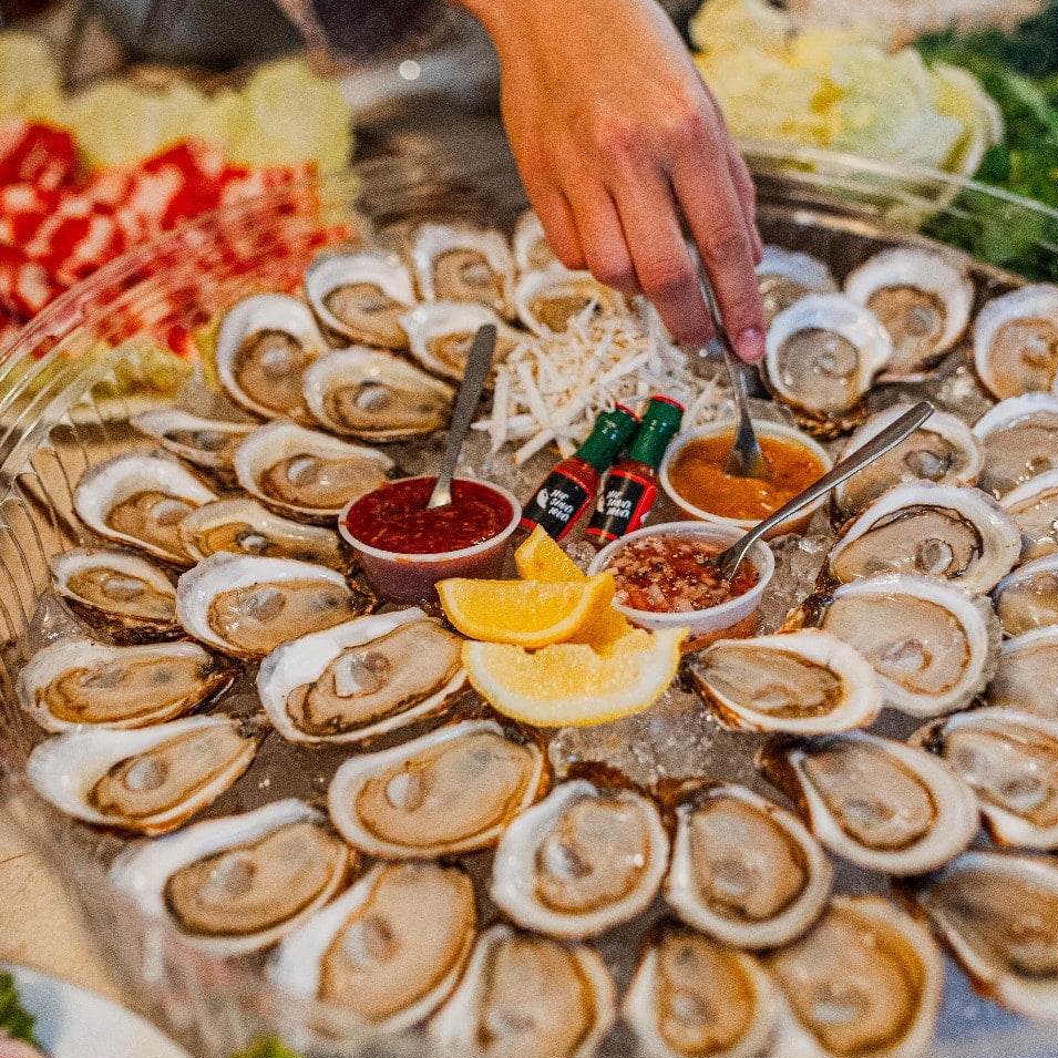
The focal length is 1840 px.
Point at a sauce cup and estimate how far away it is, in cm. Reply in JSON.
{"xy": [697, 619], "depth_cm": 62.3}
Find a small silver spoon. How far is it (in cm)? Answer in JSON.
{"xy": [823, 486], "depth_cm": 67.0}
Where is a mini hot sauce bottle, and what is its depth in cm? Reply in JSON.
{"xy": [635, 474], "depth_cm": 70.0}
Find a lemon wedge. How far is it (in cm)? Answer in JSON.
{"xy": [575, 678], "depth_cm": 59.2}
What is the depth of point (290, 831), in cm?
56.7
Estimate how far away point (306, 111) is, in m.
0.93
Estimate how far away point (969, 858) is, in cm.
55.0
